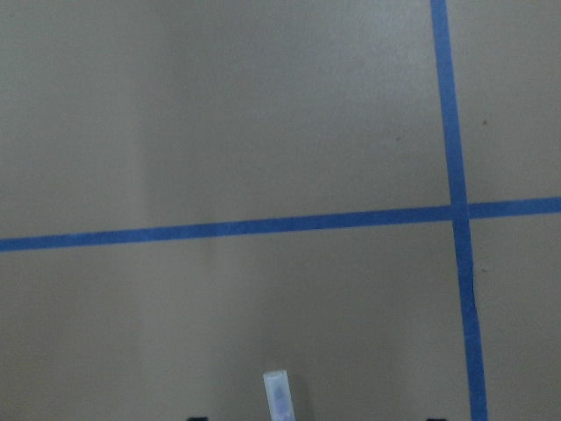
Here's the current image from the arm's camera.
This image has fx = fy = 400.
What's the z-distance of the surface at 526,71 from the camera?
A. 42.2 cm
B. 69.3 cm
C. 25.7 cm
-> C
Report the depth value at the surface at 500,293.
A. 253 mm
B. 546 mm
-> A
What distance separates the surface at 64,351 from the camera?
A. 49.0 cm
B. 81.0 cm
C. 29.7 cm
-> C
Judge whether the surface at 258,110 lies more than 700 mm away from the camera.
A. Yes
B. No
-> B
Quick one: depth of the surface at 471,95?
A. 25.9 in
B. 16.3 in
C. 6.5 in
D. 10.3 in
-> D
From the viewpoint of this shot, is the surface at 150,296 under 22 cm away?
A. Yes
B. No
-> B
